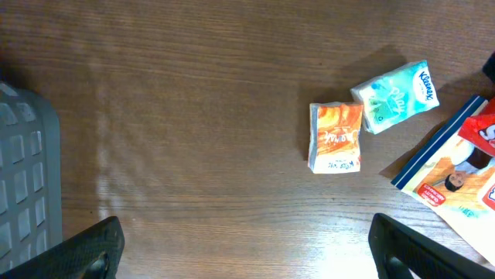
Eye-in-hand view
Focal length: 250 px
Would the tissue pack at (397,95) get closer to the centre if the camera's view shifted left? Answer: no
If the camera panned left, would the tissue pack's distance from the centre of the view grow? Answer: yes
